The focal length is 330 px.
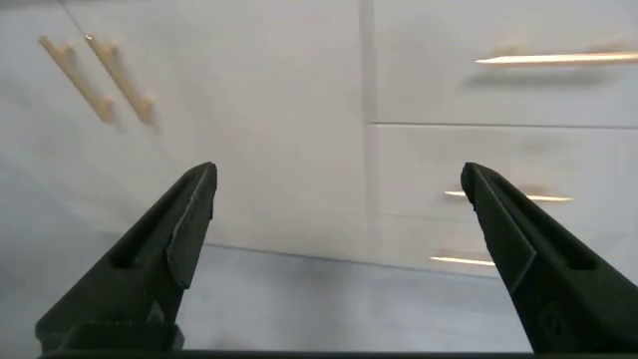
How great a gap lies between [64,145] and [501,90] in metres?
0.788

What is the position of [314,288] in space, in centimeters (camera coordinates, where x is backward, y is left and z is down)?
(-89.3, 1.3, 30.2)

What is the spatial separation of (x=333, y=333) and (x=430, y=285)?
26.6cm

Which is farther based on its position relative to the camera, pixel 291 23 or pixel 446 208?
pixel 446 208

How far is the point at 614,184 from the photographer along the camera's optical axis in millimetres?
449

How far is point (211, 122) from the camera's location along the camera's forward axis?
0.518 meters

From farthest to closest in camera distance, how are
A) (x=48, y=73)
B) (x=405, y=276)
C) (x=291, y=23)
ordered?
(x=405, y=276) > (x=48, y=73) > (x=291, y=23)

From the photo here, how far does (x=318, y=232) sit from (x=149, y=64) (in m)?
0.430

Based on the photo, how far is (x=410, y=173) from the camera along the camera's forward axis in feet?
1.667

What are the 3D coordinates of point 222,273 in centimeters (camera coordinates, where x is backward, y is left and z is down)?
(-97.4, 29.1, 28.5)

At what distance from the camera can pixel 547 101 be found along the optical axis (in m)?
0.382

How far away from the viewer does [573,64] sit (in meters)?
0.347

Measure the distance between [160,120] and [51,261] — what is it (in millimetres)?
597

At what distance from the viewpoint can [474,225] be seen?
565mm

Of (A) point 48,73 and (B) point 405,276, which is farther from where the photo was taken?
(B) point 405,276

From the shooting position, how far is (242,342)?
0.827 metres

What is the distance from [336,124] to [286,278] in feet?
1.966

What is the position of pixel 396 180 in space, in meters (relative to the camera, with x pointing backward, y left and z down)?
(-0.527, -0.125, 0.003)

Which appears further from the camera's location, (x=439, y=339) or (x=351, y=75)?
(x=439, y=339)

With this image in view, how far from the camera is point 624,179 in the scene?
0.440 metres

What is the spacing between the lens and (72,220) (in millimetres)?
861

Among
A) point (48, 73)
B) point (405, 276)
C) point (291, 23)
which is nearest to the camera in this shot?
point (291, 23)

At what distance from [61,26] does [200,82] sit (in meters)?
0.203
